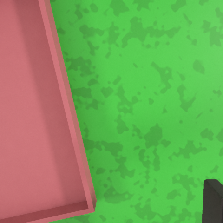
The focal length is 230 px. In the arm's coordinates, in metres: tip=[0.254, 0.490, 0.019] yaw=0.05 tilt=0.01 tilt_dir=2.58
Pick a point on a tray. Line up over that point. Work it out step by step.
Tray: at (7, 112)
Where the gripper would land: (102, 170)
Error right in the picture: about -0.056 m
Error up in the picture: about 0.038 m
Picture right, in the arm's axes = (cos(yaw), sin(yaw)) = (cos(0.05), sin(0.05)) = (0.999, 0.050)
Picture up, in the arm's axes = (-sin(yaw), cos(yaw)) = (-0.050, 0.999)
Move = error right * picture right + error up * picture up = -0.056 * (0.999, 0.050) + 0.038 * (-0.050, 0.999) = (-0.058, 0.035) m
New position = tip + move = (0.254, 0.490) + (-0.058, 0.035) = (0.196, 0.525) m
Distance to move = sqrt((-0.058)^2 + 0.035^2) = 0.068 m
Already lined up (within 0.02 m)? 0.068 >= 0.02, so no
